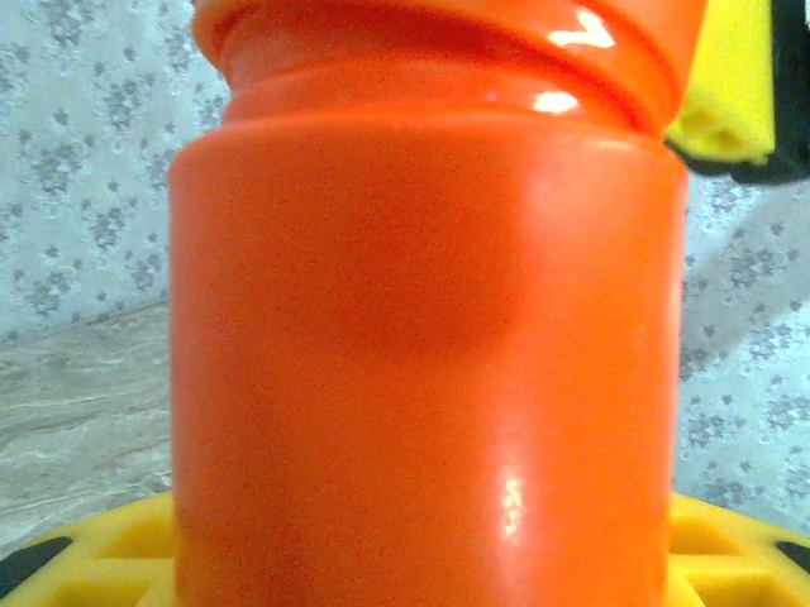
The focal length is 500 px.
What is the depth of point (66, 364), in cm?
46.5
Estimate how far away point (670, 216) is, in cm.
5.0
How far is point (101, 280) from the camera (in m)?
0.55
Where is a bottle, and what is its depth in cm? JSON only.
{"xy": [428, 211], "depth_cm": 4.2}
